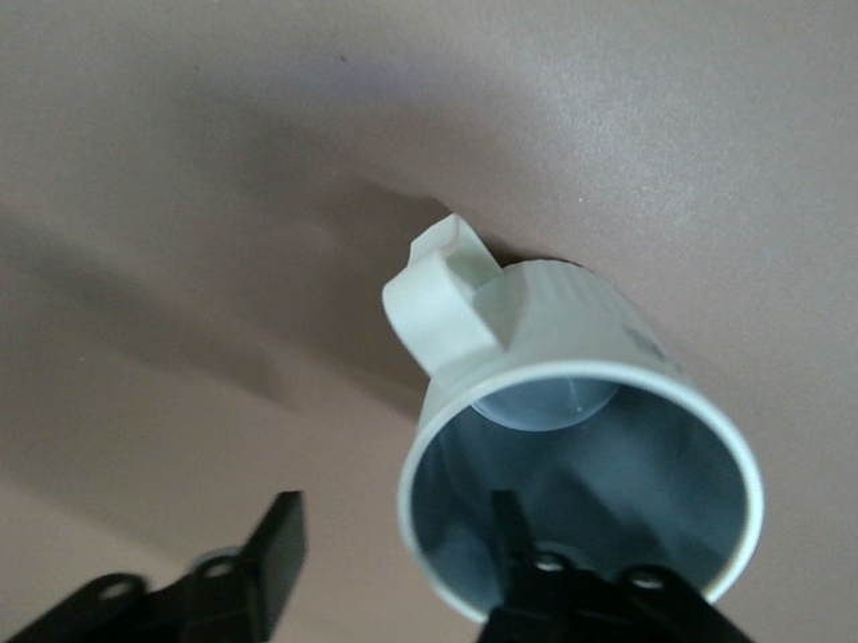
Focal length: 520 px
From the hand's current position, the cup at <578, 335> is to the right.
The camera is separated from the cup at <578, 335> by 120 mm.
